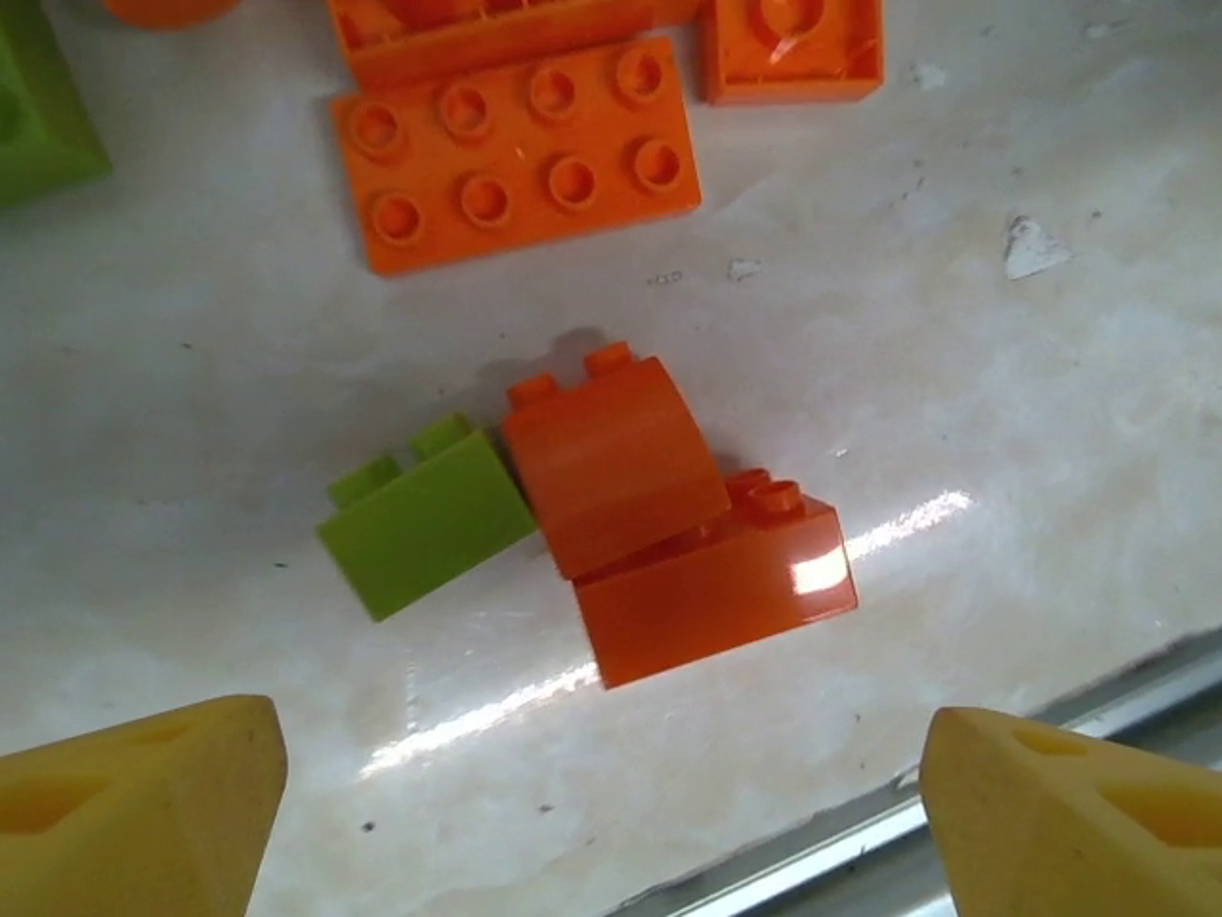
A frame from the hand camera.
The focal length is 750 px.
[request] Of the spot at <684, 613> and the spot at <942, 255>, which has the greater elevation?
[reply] It's the spot at <684, 613>.
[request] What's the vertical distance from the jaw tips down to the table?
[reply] The drop is 0.067 m.
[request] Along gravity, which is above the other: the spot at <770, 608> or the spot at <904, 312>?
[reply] The spot at <770, 608> is higher.
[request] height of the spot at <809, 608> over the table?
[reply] Its height is 0.032 m.
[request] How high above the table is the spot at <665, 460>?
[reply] It's 0.030 m up.
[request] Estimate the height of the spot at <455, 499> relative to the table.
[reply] It's 0.032 m up.
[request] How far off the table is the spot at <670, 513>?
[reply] Its height is 0.031 m.
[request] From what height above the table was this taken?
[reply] The camera is at 0.154 m.
